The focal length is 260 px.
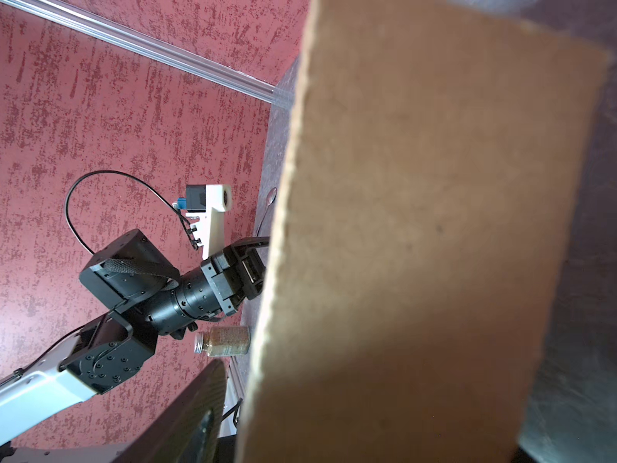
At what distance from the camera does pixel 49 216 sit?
1.997ft

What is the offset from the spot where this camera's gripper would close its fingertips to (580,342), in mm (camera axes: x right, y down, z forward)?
(123, 0, 20)

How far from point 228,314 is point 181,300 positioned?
0.219ft

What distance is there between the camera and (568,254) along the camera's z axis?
4.84 inches

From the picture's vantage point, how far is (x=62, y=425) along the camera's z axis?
0.640 meters

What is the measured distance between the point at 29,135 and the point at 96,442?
0.689 m

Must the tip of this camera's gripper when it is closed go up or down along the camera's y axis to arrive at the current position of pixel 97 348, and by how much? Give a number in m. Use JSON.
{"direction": "down", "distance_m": 0.072}

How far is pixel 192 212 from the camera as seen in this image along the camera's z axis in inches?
12.39

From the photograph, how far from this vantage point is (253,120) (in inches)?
30.77

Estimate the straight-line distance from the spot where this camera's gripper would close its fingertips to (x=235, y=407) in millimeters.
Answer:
632

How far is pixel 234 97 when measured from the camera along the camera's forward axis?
0.756m

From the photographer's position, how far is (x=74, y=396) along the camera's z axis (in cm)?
30.8

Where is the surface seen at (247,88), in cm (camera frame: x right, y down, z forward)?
(-17.5, -38.8, 75.3)

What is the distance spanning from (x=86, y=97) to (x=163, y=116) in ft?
0.515

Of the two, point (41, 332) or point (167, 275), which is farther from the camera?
point (41, 332)

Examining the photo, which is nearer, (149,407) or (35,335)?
(35,335)

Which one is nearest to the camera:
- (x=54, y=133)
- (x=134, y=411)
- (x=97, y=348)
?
(x=97, y=348)

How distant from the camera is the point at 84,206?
2.076ft

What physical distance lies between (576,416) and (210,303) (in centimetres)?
31.2

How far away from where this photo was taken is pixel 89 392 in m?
0.311

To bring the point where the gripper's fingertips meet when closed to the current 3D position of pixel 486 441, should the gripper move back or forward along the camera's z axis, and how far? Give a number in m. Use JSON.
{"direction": "back", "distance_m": 0.041}

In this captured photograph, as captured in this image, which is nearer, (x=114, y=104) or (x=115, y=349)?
(x=115, y=349)

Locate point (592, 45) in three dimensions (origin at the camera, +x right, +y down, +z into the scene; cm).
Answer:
(14.2, -8.7, 12.2)

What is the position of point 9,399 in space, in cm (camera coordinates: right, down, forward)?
(-32.1, 16.9, 29.7)

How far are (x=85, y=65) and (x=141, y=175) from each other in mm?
256

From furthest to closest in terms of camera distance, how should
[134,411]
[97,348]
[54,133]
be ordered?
[134,411] > [54,133] > [97,348]

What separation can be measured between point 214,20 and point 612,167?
67.8 cm
